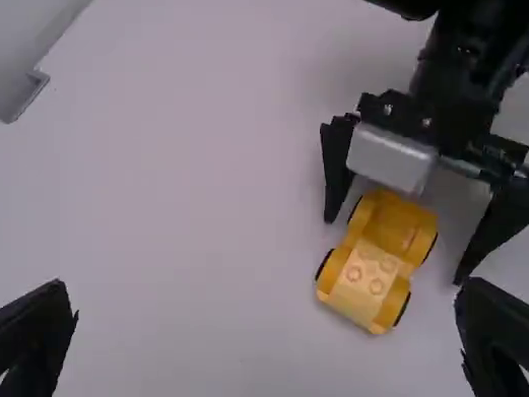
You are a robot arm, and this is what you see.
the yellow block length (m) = 0.09
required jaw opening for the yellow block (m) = 0.05
